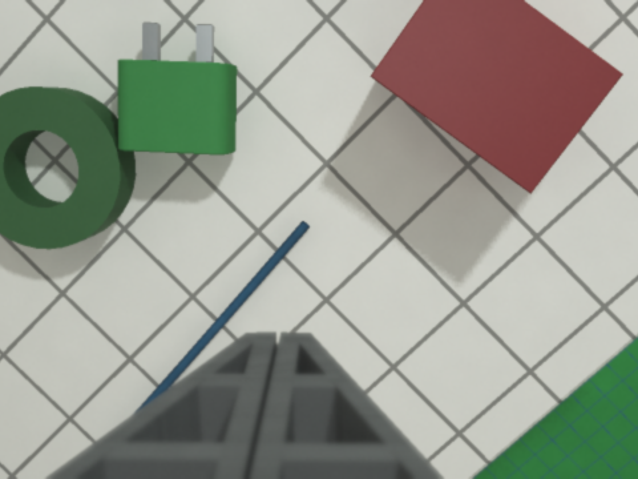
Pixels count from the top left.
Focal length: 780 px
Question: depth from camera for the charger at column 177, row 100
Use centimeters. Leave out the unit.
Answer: 30.8

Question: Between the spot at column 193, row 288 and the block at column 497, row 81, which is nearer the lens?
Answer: block at column 497, row 81

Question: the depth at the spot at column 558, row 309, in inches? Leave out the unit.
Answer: 13.0

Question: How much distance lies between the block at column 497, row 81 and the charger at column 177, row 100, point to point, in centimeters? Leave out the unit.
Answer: 12.3

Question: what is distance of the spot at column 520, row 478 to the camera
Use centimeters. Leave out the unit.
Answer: 101.8

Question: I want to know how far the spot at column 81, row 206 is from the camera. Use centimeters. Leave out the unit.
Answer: 32.7

